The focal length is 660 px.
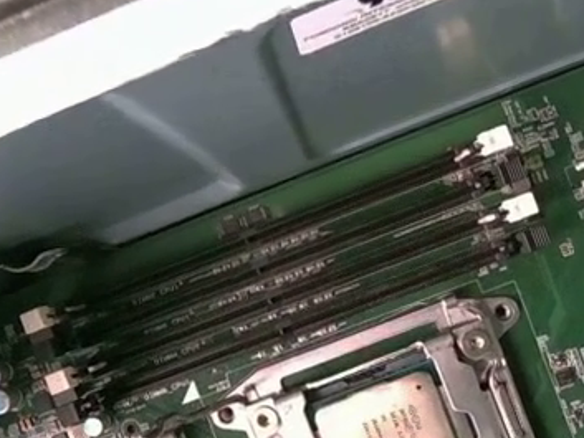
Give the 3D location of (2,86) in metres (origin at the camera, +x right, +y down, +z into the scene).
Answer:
(-0.028, -0.013, 0.065)

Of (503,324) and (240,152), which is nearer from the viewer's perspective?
(240,152)

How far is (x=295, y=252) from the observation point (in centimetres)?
20.7

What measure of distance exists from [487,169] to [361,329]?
6.3 centimetres

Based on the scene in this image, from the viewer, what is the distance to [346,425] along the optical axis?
196mm

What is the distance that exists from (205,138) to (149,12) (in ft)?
0.235

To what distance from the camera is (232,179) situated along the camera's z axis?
0.613 feet

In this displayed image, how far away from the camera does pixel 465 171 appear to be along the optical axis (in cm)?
20.2

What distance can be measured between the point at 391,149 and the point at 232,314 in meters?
0.072

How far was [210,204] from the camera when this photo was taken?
20.9 cm

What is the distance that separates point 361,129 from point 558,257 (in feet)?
0.242

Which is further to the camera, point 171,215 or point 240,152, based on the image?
point 171,215

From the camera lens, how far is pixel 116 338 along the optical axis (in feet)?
0.698

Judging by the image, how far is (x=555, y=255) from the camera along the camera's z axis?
0.201 meters

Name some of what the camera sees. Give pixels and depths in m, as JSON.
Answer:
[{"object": "cpu cover", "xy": [497, 390], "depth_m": 0.193}]

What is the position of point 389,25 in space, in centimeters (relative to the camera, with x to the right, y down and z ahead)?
(1.6, -3.2, 11.1)

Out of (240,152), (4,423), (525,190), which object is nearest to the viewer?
(240,152)

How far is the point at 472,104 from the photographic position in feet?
0.666
